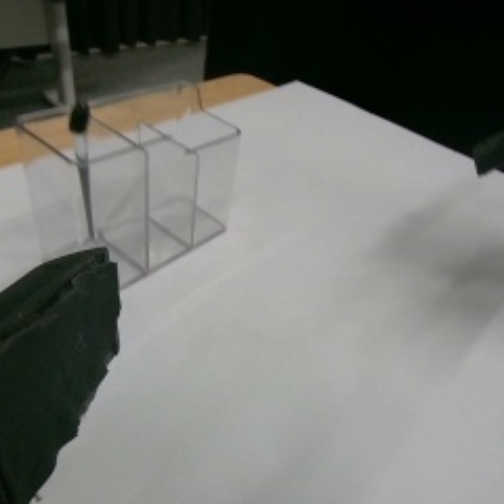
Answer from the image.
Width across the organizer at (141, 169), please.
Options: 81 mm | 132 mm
132 mm

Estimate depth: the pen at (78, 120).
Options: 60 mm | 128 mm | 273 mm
273 mm

